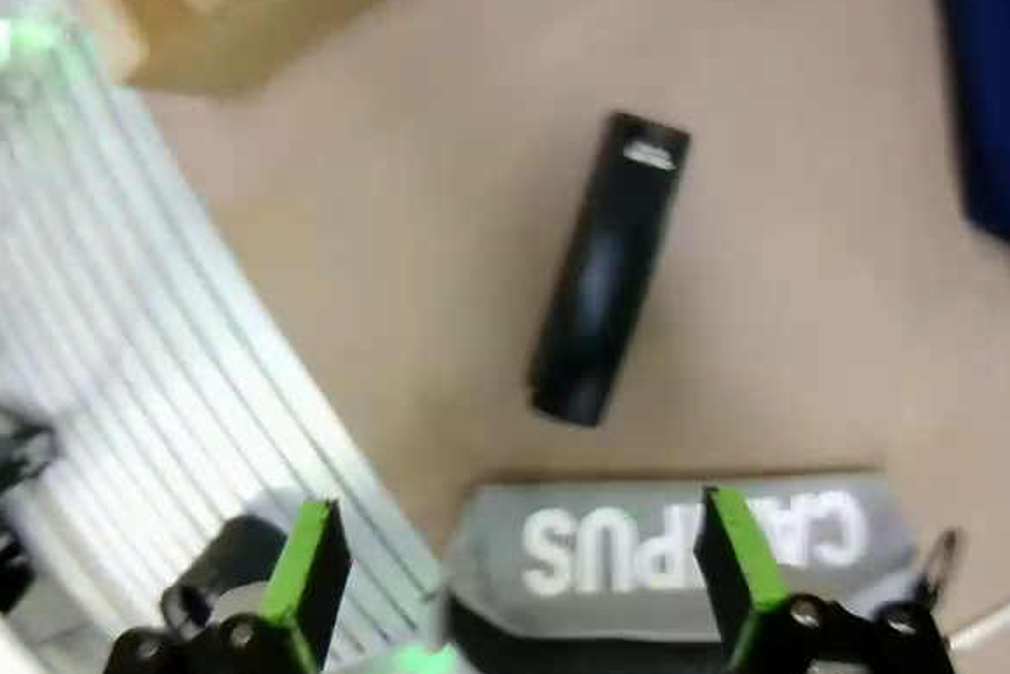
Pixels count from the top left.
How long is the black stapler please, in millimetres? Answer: 110 mm
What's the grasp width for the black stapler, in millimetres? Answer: 30 mm
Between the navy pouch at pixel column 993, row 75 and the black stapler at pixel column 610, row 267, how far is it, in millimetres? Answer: 192 mm
